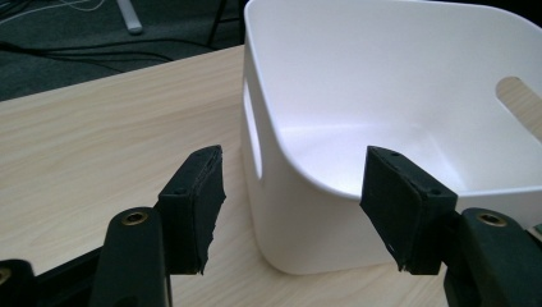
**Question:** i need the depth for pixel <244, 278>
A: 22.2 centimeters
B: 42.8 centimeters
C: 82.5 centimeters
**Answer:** A

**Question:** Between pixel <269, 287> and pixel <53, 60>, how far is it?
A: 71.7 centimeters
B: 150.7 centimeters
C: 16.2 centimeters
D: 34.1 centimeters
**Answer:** B

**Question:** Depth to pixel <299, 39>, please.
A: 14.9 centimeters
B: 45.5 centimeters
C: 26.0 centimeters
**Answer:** C

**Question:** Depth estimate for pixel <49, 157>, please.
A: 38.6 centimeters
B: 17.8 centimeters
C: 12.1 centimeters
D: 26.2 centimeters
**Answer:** D

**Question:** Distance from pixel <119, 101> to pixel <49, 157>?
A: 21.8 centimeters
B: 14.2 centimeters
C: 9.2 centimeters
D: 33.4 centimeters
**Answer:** C

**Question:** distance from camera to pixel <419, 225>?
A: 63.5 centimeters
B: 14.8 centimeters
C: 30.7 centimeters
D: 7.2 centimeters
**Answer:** D

